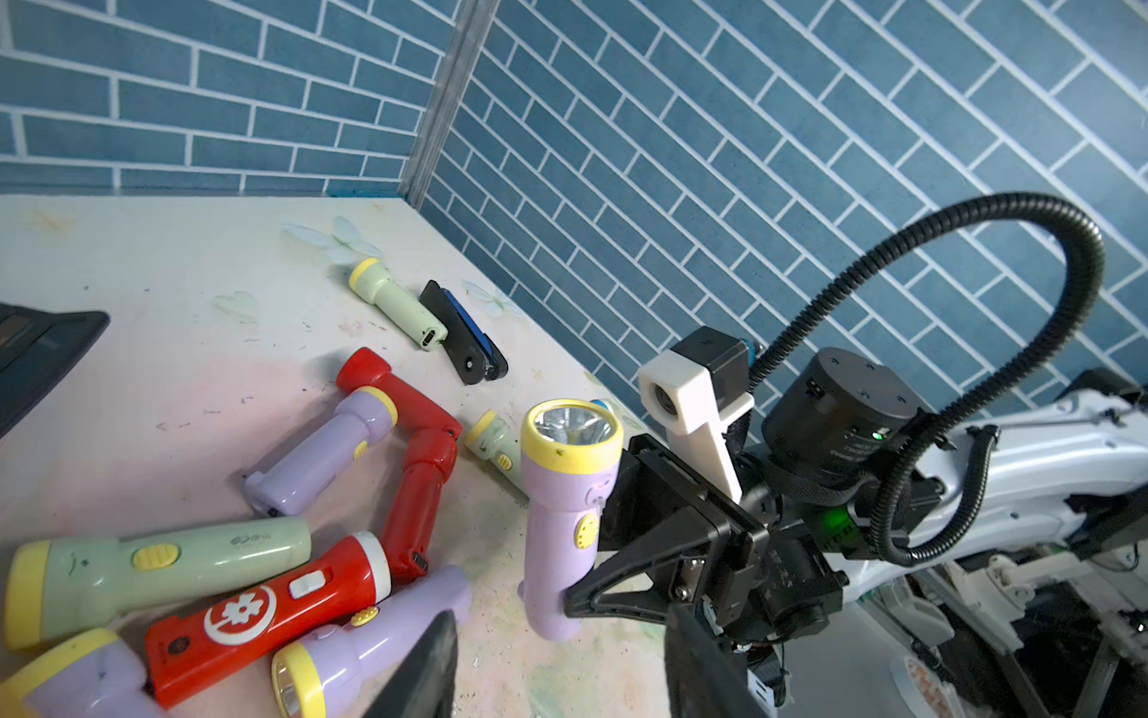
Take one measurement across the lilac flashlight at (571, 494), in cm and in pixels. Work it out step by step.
Actual size: about 12.4 cm
Edge pixels: (571, 399), (571, 637)
Size in the image = 637 - 399 = 238 px
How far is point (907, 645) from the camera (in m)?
0.716
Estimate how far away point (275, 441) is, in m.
0.323
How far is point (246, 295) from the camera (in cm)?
39.5
